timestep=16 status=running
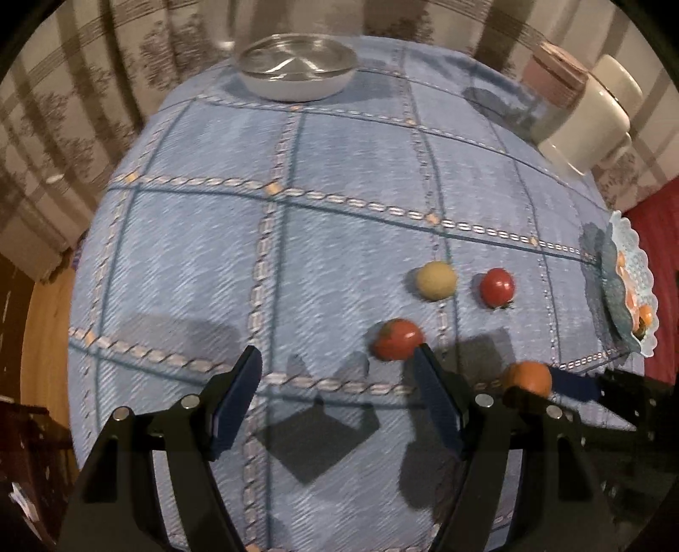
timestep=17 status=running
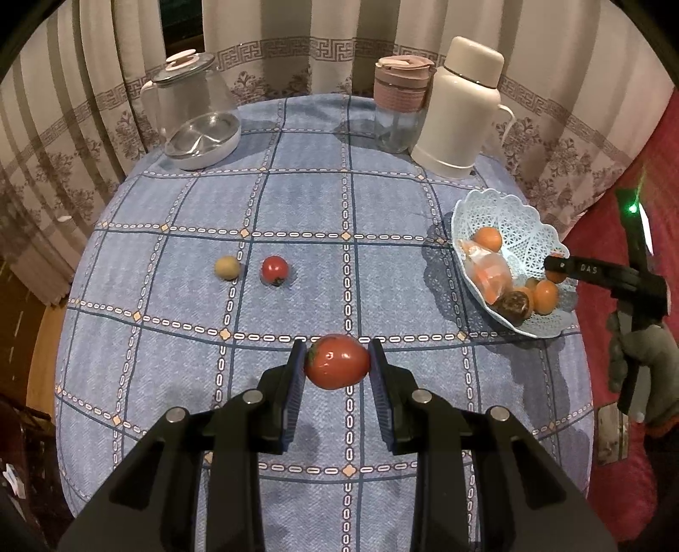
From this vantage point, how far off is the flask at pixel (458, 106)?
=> 29.2 centimeters.
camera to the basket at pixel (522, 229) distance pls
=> 32.2 centimeters.
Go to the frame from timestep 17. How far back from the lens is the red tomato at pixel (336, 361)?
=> 10.8 centimeters.
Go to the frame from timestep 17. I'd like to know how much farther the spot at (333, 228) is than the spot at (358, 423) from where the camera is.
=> 10.9 centimeters.
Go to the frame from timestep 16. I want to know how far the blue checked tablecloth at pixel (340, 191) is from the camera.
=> 19.4 centimeters.
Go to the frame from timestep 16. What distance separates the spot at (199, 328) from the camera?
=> 14.4 centimeters.
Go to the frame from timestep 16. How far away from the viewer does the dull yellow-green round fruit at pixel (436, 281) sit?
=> 16.1 centimeters.
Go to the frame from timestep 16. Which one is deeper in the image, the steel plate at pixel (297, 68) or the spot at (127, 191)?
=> The steel plate at pixel (297, 68).
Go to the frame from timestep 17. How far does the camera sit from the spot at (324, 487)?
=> 17.8 centimeters.
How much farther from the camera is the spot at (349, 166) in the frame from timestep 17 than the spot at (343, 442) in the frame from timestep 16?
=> 25.2 centimeters.
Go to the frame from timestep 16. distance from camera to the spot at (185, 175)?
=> 17.1 centimeters.
